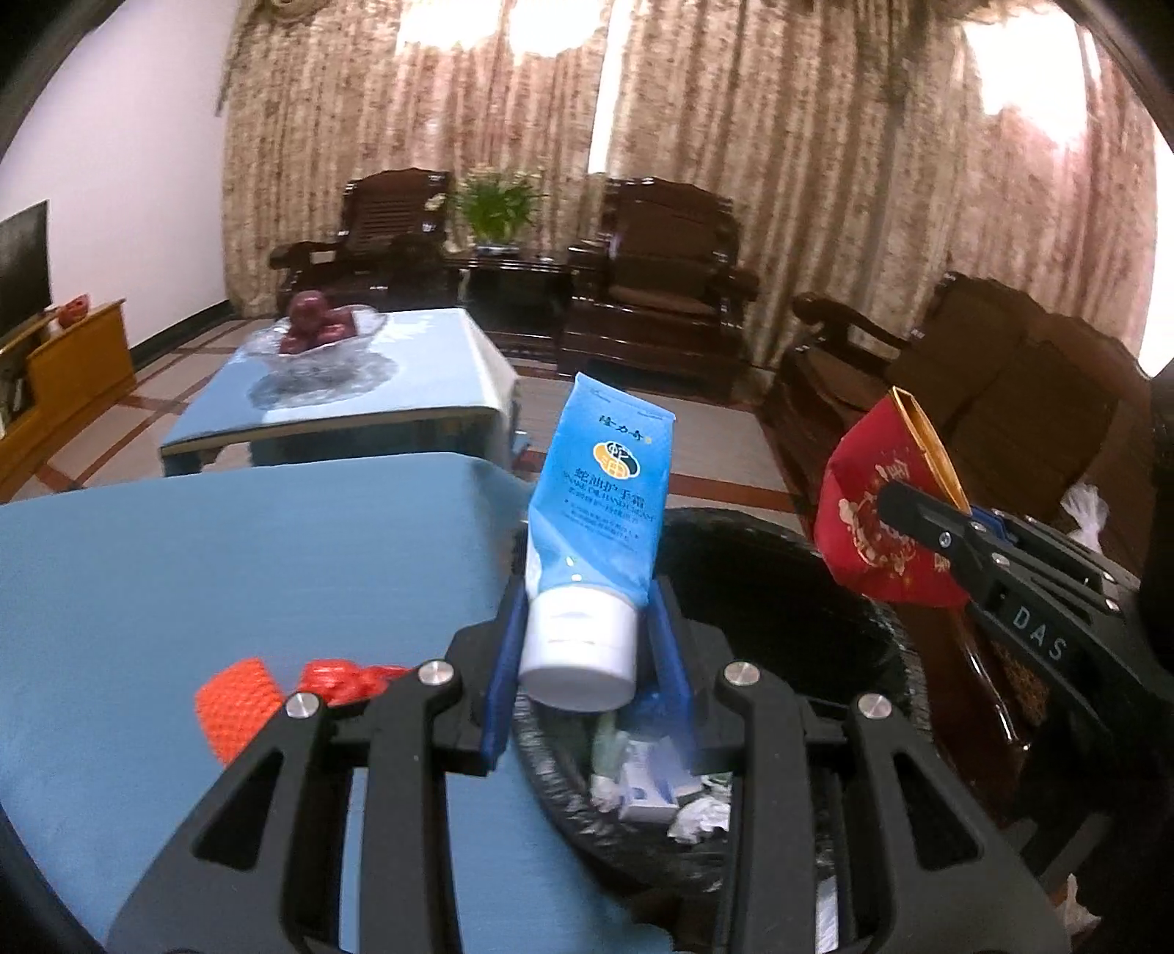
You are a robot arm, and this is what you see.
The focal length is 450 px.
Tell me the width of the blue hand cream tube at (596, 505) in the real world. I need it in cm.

~3.5 cm

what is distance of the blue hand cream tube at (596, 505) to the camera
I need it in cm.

~12.9 cm

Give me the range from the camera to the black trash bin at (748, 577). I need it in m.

~0.412 m

